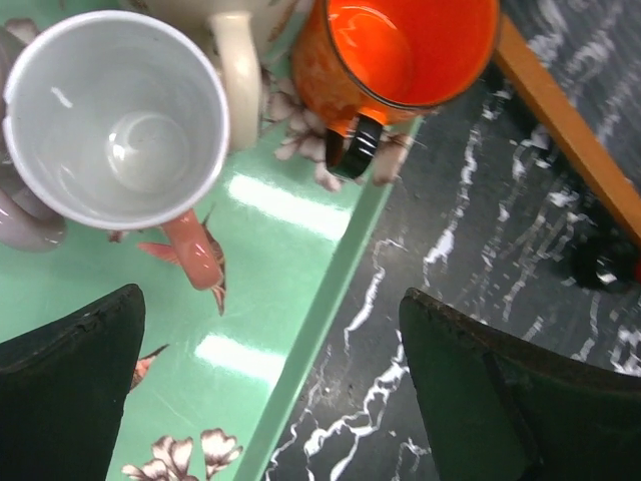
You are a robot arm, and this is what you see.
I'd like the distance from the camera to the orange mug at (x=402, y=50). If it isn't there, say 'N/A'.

Looks like 11.2 inches.

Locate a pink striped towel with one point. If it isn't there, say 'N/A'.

N/A

